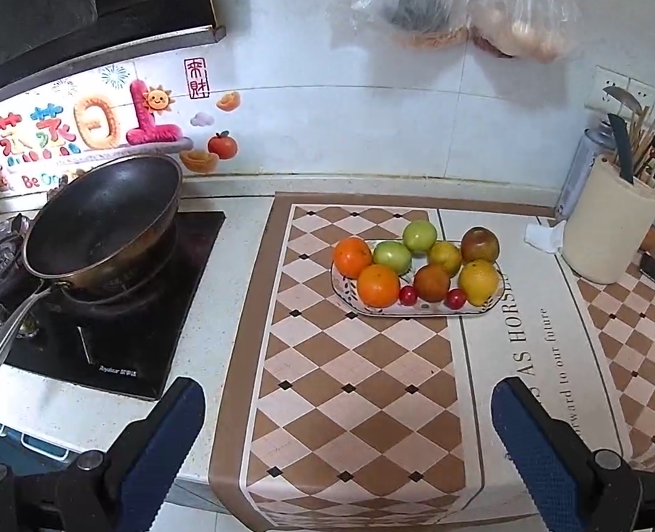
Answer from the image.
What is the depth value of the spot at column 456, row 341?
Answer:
The depth is 52 centimeters.
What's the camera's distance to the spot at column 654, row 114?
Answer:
52 centimeters or so.
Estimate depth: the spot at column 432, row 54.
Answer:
Roughly 55 centimeters.
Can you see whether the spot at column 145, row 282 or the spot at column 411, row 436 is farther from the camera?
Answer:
The more distant is the spot at column 145, row 282.
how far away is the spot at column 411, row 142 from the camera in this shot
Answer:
I'd estimate 68 centimeters.
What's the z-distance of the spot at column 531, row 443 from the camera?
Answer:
It's roughly 8 centimeters from the lens.
